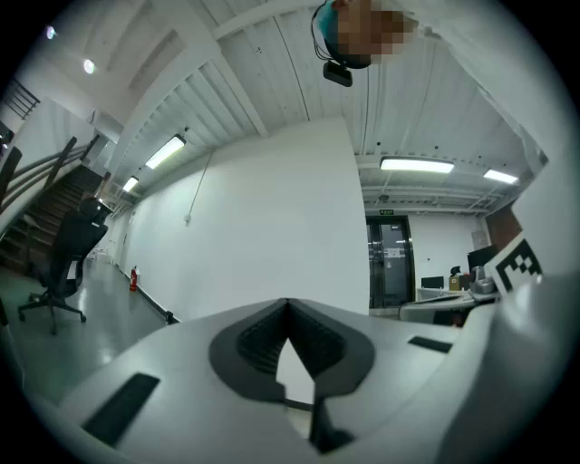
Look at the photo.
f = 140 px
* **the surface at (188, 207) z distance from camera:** 62.0 inches
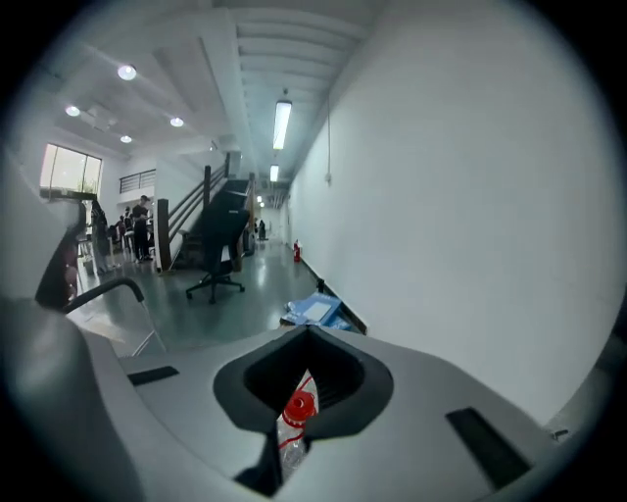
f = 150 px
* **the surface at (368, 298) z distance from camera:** 37.9 inches
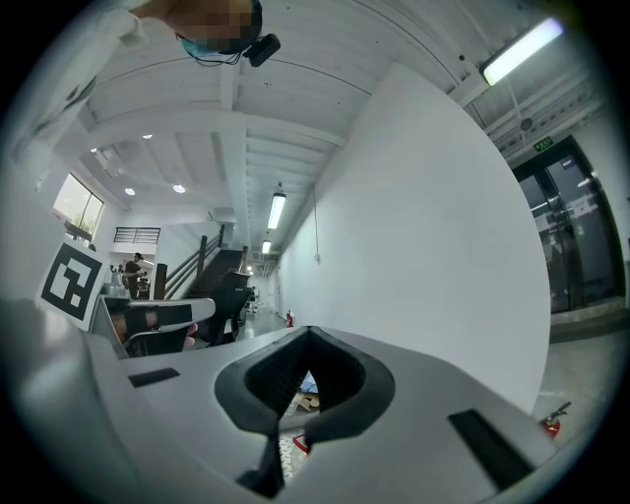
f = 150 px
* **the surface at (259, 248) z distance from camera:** 180.9 inches
